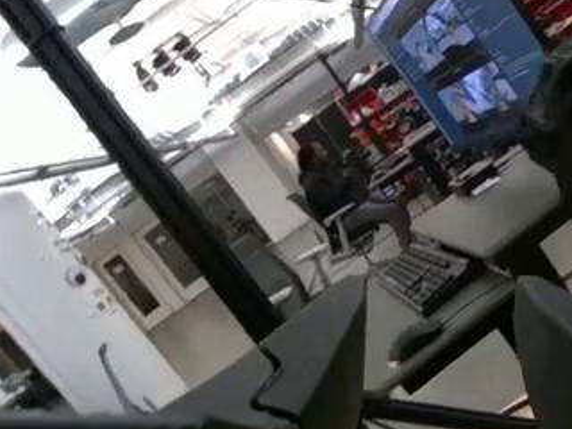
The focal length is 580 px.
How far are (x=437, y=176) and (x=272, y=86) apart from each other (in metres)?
2.052

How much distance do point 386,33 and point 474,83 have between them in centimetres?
32.9

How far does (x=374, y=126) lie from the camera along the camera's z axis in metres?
4.851

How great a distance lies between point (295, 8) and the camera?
4905mm

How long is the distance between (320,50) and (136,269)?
2352mm

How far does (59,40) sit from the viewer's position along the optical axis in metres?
0.662

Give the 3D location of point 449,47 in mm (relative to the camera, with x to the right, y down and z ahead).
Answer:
(337, -347, 1156)

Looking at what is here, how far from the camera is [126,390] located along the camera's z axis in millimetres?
3790

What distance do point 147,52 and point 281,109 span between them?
1169mm

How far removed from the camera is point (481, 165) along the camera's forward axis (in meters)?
1.522

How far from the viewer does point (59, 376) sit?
3.760 m

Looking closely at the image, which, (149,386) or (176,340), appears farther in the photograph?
(176,340)

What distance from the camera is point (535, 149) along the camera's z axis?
0.538 meters

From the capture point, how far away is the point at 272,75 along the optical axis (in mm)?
5024

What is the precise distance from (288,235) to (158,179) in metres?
4.392

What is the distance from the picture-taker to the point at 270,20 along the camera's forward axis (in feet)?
16.179

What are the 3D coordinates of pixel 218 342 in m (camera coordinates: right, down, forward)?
(-0.498, 0.992, 4.707)

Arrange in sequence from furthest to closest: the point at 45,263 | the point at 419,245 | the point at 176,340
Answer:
the point at 176,340
the point at 45,263
the point at 419,245

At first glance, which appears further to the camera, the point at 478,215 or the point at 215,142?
the point at 215,142

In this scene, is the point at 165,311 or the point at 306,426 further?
the point at 165,311

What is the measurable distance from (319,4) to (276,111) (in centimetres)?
98.5

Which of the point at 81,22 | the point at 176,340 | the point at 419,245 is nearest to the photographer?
the point at 419,245

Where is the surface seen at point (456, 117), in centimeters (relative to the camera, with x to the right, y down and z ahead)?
(41.8, -24.0, 137.4)
